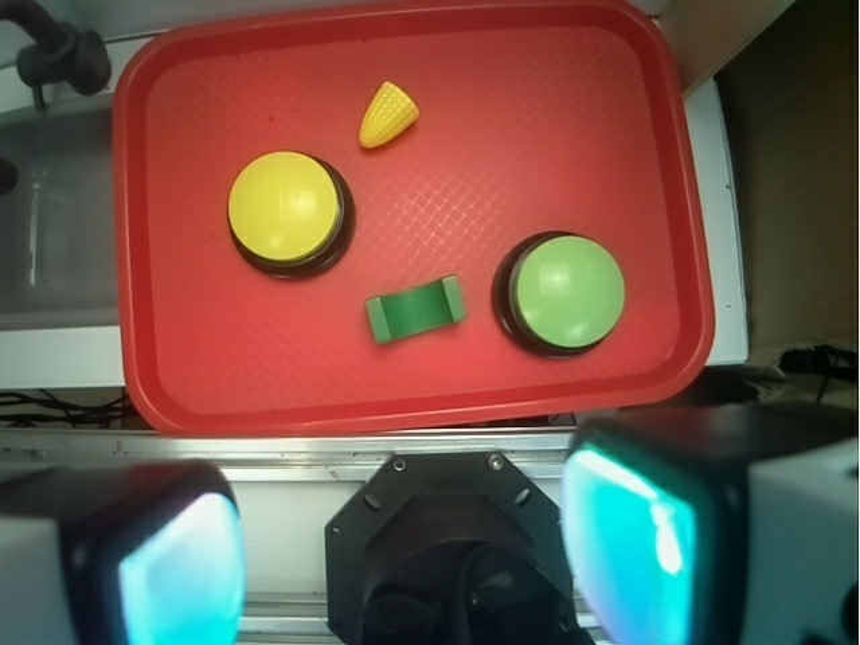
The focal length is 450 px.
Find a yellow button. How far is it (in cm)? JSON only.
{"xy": [282, 207], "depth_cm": 27.9}
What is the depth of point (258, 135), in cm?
31.0
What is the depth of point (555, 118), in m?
0.314
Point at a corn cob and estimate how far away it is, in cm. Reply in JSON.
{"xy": [389, 116], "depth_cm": 29.4}
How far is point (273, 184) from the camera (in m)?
0.280
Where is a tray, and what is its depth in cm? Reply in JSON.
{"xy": [160, 389], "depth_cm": 29.5}
